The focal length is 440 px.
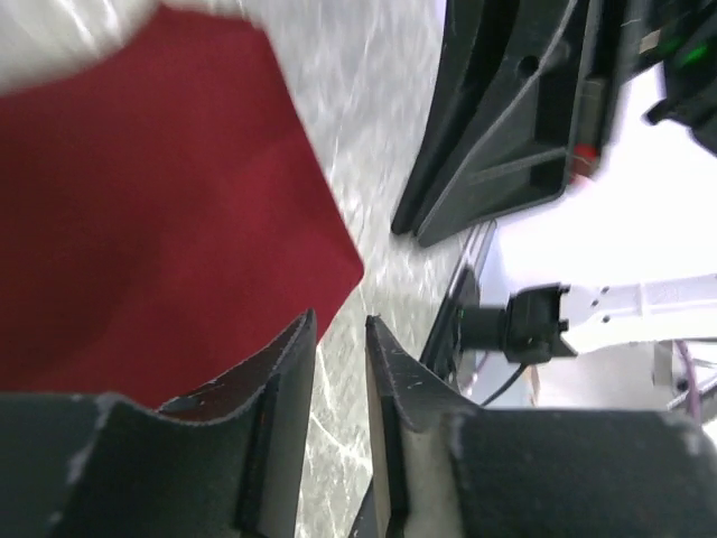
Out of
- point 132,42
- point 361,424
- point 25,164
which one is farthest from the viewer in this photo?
point 361,424

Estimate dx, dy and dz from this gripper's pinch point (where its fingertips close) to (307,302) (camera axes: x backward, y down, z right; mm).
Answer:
(-158, 3, -29)

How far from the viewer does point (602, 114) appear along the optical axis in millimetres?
183

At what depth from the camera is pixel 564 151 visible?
0.604 feet

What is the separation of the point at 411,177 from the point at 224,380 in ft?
0.393

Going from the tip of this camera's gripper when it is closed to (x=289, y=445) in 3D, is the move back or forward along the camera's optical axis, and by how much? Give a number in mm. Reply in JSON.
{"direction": "back", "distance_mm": 53}

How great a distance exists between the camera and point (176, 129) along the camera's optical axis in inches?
8.62

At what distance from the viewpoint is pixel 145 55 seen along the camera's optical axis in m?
0.211

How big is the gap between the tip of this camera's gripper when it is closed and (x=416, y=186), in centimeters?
6.7

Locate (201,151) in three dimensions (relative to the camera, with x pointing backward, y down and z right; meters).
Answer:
(-0.230, -0.063, -0.082)

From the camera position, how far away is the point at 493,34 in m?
0.171

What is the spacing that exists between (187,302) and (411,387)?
164 millimetres

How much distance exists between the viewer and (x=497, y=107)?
0.530 feet

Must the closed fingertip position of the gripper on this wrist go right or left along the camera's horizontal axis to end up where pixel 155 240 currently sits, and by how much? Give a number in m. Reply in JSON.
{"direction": "left", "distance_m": 0.089}

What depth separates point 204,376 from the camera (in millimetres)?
225

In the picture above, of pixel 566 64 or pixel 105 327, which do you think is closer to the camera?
pixel 566 64

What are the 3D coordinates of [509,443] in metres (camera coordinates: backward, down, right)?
(-0.032, 0.013, 0.011)

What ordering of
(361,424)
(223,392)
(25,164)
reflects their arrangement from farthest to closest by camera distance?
(361,424) > (25,164) > (223,392)

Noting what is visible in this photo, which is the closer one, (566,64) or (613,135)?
(566,64)

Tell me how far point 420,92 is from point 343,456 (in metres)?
0.412

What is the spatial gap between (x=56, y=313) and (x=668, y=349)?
1.067m

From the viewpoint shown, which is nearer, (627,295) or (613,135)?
(613,135)

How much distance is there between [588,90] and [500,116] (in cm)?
4.4

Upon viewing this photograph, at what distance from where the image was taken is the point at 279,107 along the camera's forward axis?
0.966 ft

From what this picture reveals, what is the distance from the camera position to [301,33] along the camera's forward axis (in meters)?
0.332

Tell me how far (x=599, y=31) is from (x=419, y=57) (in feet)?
1.304

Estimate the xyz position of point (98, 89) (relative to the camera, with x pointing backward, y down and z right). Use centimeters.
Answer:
(-19.1, -8.1, -11.4)
